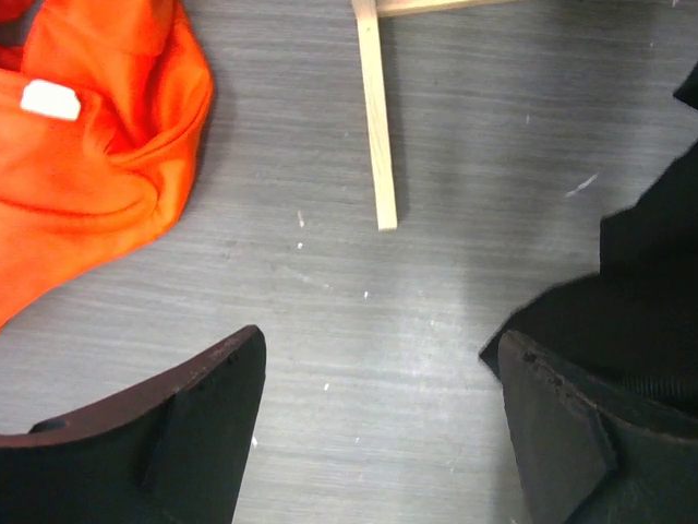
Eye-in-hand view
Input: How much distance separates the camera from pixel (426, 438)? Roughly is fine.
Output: About 34 cm from the camera.
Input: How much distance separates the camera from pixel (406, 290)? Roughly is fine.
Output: About 32 cm from the camera.
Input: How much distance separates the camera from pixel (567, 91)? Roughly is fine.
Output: About 29 cm from the camera.
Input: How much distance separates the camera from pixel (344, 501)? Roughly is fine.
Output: About 35 cm from the camera.
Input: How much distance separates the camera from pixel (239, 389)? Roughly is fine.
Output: About 12 cm from the camera.
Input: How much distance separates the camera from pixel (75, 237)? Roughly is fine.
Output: About 32 cm from the camera.
